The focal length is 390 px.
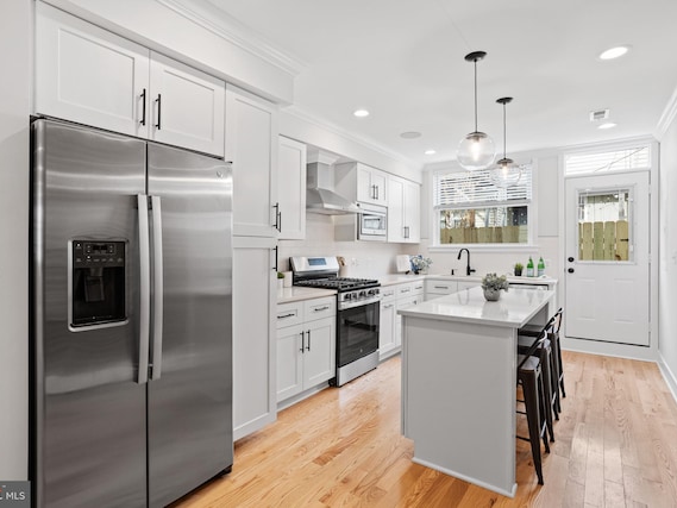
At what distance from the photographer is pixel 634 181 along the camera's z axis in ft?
15.4

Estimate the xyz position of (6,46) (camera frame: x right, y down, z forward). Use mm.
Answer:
(-1265, -789, 1460)

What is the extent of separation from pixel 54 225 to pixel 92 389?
0.67m

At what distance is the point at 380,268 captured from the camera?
18.4 feet

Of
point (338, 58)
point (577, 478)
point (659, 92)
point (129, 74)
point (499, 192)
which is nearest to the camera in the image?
point (129, 74)

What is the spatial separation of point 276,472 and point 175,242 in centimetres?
144

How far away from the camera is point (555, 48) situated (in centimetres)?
259

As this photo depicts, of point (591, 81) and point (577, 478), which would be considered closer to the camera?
point (577, 478)

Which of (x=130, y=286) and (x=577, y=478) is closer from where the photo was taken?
(x=130, y=286)

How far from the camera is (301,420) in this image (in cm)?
296

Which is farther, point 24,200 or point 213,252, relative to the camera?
point 213,252

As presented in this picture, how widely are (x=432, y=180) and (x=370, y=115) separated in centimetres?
248

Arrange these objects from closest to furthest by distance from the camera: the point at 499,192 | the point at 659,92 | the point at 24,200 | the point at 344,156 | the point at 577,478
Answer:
the point at 24,200
the point at 577,478
the point at 659,92
the point at 344,156
the point at 499,192

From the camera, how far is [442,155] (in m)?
5.50

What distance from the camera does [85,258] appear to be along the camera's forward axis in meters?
1.57

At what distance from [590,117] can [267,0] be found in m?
3.41

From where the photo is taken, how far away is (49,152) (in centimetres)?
145

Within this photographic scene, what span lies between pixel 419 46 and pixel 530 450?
107 inches

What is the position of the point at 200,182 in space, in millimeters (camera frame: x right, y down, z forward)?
(-716, -370, 2013)

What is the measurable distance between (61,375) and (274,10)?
2.07m

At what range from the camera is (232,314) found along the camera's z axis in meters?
2.27

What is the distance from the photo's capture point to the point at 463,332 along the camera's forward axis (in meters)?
2.21

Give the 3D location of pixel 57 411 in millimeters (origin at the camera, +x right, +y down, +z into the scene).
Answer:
(-1079, 603, 1477)
